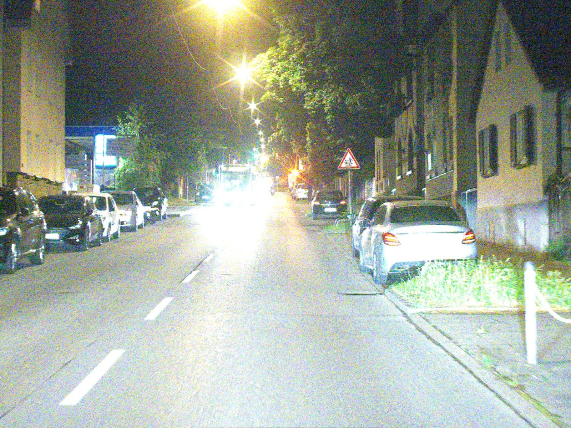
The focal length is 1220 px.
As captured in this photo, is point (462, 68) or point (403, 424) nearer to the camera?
point (403, 424)

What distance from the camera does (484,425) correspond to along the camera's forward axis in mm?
8337

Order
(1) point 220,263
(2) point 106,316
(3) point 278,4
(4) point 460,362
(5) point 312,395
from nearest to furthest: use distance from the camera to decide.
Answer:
1. (5) point 312,395
2. (4) point 460,362
3. (2) point 106,316
4. (1) point 220,263
5. (3) point 278,4

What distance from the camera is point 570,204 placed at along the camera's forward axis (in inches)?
1040

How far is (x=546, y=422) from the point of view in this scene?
831cm

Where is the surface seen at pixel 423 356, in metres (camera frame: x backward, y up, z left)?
(-11.92, -1.38, -1.35)

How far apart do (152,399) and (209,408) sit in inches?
23.6

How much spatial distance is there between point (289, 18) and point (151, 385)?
109 ft

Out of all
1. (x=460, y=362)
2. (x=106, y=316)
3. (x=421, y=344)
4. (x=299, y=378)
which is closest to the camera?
(x=299, y=378)

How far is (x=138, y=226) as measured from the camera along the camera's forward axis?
44.5m

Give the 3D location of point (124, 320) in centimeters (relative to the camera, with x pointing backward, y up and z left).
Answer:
(-1491, -129, 196)

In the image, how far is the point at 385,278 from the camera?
21325 millimetres

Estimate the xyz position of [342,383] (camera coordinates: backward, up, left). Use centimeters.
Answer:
(-1021, -140, -48)

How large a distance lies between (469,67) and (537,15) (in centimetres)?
932

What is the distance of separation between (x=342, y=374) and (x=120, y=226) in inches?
1067

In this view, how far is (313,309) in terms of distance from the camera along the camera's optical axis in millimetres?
16843

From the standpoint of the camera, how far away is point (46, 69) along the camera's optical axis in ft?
151

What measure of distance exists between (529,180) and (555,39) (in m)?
3.45

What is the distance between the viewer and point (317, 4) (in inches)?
1793

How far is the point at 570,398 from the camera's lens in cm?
926

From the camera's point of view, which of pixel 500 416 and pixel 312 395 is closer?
pixel 500 416

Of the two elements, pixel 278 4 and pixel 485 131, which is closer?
pixel 485 131

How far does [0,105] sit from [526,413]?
29873mm
